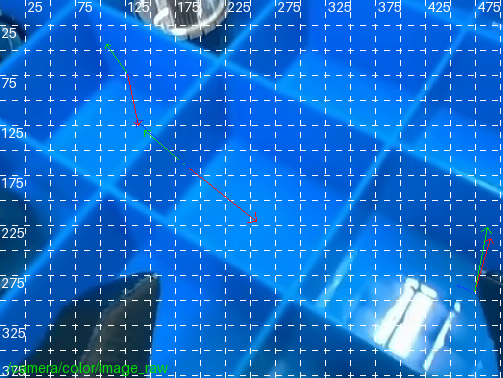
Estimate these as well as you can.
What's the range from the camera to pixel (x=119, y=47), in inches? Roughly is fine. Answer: 7 inches.
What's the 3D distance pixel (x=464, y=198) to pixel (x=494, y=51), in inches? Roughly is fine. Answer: 2 inches.
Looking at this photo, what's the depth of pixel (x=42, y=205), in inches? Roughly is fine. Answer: 7 inches.
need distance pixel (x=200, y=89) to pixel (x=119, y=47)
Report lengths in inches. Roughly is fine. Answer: 2 inches.
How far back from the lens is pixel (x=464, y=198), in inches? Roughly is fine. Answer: 5 inches.
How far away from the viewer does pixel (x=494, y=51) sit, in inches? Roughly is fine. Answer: 6 inches.
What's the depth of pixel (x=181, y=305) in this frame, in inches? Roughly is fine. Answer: 6 inches.
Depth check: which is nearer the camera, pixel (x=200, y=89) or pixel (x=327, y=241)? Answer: Pixel (x=327, y=241).
